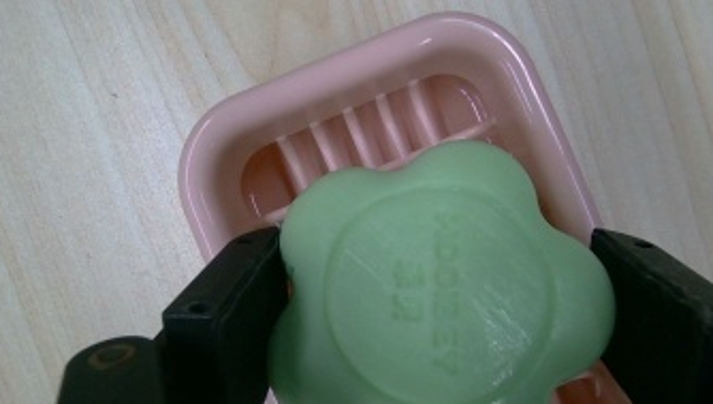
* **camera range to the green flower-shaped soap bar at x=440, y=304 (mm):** 68
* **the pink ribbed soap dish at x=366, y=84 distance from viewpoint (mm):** 104
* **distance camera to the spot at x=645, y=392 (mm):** 72
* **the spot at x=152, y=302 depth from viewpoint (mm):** 137
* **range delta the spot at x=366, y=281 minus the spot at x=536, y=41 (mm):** -62
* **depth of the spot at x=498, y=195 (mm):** 71
